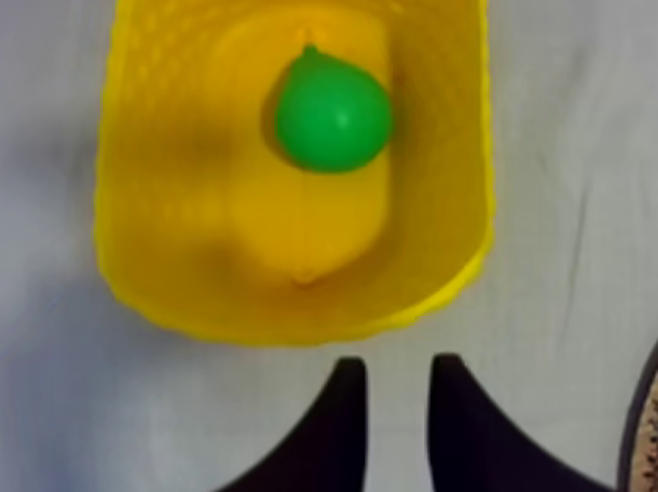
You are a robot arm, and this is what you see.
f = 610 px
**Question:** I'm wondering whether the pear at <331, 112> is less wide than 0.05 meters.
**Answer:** No.

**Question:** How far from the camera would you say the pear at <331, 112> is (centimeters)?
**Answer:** 32.5

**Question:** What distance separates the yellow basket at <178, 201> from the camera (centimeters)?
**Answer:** 33.7

